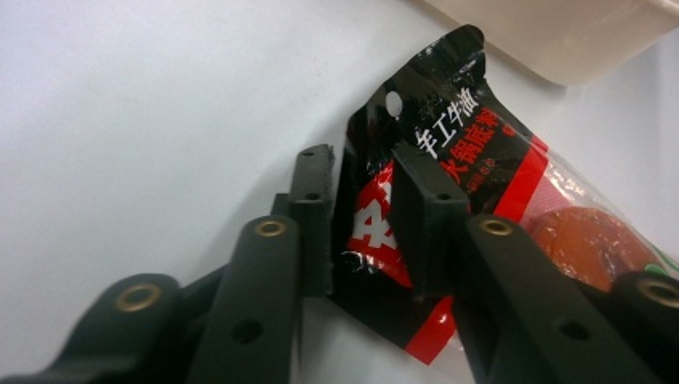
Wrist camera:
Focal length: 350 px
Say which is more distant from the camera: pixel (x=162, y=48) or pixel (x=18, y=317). pixel (x=162, y=48)
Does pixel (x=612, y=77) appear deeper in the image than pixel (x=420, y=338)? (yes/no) yes
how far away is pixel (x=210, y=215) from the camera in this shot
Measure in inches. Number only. 4.0
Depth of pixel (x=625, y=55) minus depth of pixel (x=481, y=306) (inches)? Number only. 3.0
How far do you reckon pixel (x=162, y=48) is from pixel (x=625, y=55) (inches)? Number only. 6.9
